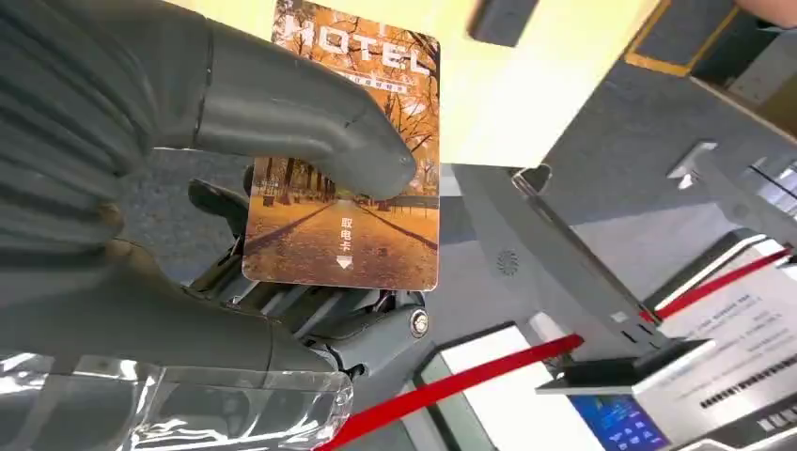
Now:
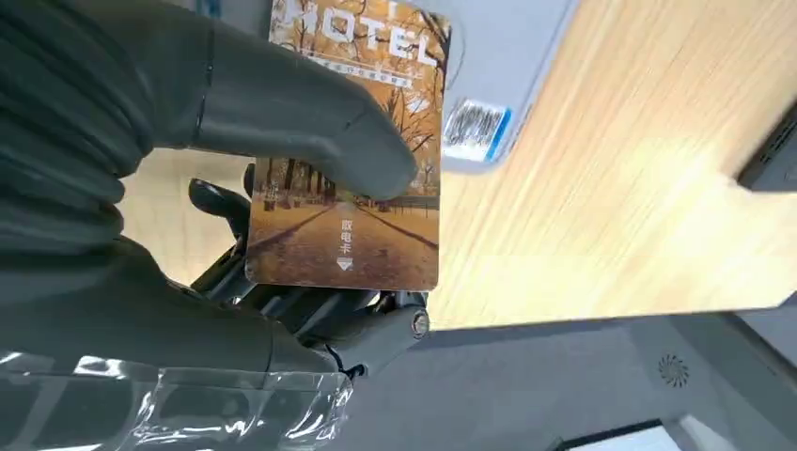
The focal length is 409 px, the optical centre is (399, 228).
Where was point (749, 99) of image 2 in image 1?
out of view
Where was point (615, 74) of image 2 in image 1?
out of view
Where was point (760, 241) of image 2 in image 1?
[506, 99]
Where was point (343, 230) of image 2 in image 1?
moved
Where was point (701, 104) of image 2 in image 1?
out of view
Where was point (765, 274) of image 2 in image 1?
[518, 134]
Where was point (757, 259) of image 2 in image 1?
[508, 117]
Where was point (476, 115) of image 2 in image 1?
out of view
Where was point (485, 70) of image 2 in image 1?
out of view
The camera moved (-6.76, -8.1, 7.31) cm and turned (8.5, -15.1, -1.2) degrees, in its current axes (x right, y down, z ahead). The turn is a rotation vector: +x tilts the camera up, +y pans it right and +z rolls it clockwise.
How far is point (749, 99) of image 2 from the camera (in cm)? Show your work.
Match in image 1: out of view, so can't triangulate
Depth ≈ 21.7 cm
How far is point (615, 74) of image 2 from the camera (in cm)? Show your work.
Match in image 1: out of view, so can't triangulate
Depth ≈ 17.9 cm
